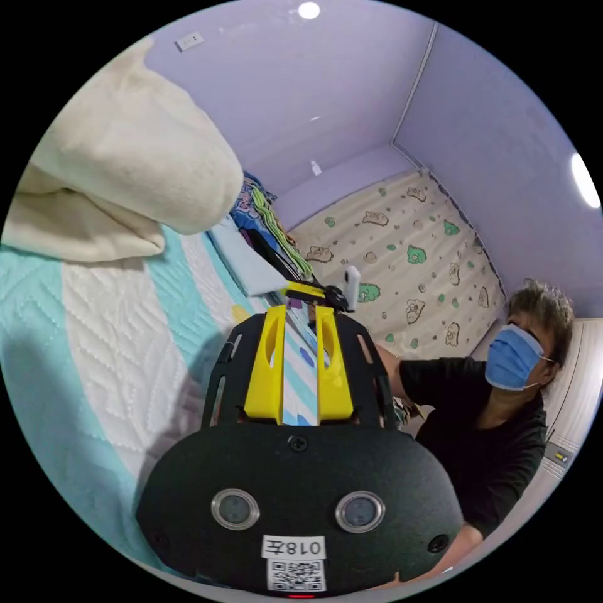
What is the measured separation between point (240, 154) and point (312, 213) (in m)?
0.948

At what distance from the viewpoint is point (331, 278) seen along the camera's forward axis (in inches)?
64.91

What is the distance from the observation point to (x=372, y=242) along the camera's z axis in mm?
1644

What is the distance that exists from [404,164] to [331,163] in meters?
1.091

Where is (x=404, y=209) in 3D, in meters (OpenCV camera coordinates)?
(1.146, -1.107, 1.640)

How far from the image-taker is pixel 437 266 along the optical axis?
162.2cm

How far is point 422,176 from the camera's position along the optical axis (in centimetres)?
164.1

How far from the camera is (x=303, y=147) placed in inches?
50.38

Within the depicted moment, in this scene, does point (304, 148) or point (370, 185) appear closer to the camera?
point (304, 148)

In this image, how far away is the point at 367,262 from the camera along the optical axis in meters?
1.637

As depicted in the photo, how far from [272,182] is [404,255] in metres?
1.558

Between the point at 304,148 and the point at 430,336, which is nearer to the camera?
the point at 304,148

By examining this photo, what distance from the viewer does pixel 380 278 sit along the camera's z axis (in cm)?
163.9

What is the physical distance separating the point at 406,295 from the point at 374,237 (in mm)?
680

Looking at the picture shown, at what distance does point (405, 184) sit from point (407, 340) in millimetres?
1874

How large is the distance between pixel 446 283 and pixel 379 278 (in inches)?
34.74

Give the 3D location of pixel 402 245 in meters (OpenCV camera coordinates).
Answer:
(1.042, -0.642, 1.631)

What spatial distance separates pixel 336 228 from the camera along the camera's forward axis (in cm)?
168.6

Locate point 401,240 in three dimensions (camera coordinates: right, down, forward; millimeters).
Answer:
(1043, -706, 1631)

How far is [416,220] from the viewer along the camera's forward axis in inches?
64.27

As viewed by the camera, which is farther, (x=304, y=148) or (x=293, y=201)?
(x=293, y=201)
